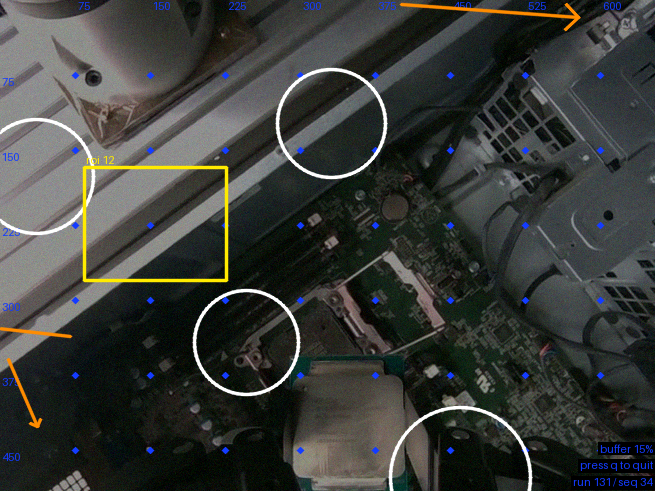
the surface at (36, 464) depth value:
225 mm.
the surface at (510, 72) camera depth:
251 mm.
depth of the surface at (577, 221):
223 mm.
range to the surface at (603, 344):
311 mm.
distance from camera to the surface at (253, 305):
303 mm.
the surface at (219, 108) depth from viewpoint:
340 mm.
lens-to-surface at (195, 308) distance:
306 mm.
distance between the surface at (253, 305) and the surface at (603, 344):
271 mm.
